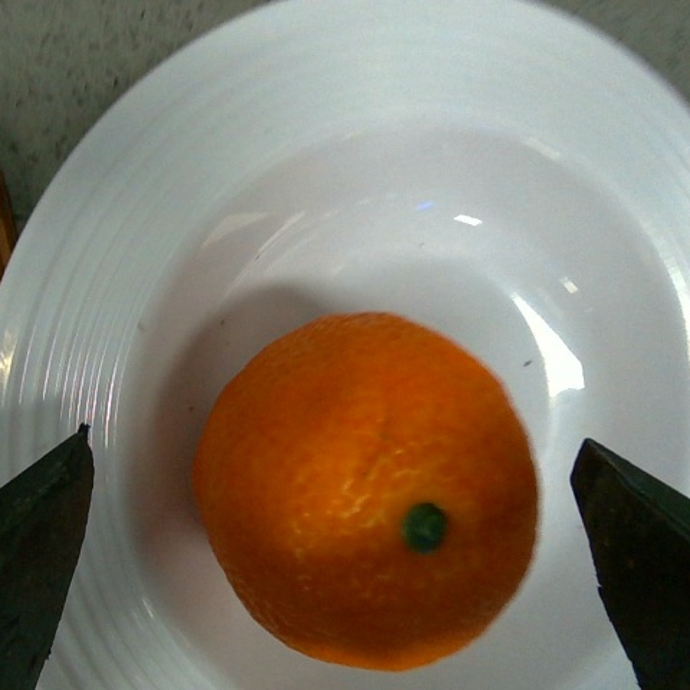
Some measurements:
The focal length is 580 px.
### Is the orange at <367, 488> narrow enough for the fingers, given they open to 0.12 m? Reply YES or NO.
YES.

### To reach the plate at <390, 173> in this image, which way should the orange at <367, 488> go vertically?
Up.

